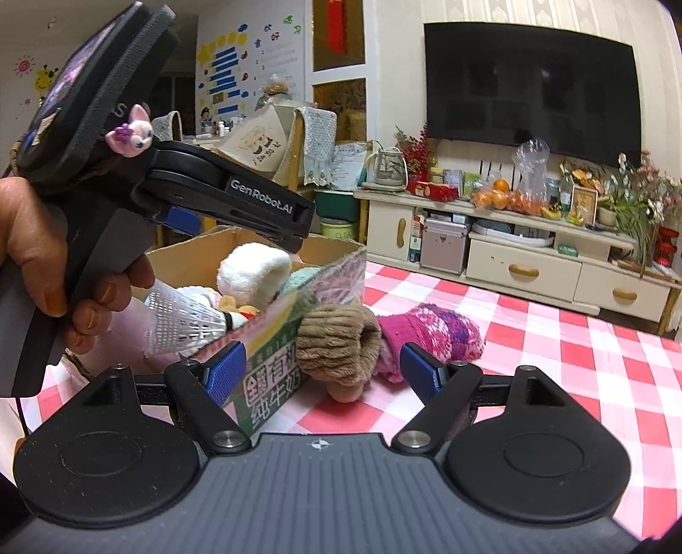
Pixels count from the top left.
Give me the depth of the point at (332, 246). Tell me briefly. The camera is 39.0 centimeters from the point at (332, 246).
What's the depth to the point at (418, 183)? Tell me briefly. I'd say 139.1 centimeters.
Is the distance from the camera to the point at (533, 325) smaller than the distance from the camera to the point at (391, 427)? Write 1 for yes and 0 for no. 0
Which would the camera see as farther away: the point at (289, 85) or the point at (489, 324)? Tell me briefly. The point at (289, 85) is more distant.
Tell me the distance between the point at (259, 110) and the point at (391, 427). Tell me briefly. About 149.1 centimeters.
